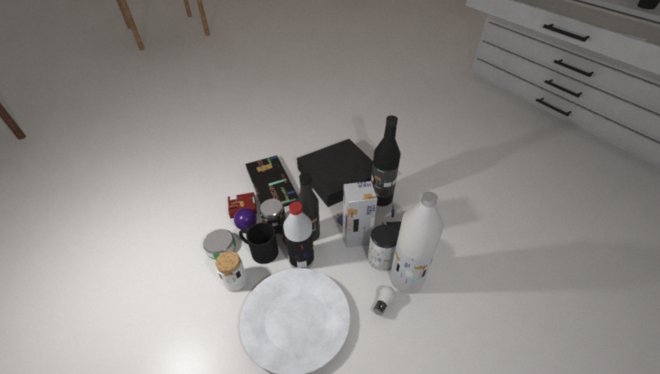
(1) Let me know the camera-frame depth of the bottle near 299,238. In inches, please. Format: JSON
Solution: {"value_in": 32.3}
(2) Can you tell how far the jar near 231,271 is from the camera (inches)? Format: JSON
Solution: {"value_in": 32.2}
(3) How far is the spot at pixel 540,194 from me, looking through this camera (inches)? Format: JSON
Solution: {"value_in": 43.9}
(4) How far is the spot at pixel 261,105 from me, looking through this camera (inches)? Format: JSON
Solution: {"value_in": 59.6}
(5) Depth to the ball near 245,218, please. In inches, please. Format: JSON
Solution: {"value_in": 38.4}
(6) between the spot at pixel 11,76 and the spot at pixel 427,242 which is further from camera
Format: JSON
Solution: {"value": "spot at pixel 11,76"}
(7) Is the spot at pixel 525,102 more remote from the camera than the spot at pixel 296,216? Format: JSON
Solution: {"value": true}
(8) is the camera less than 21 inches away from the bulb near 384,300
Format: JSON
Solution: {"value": false}
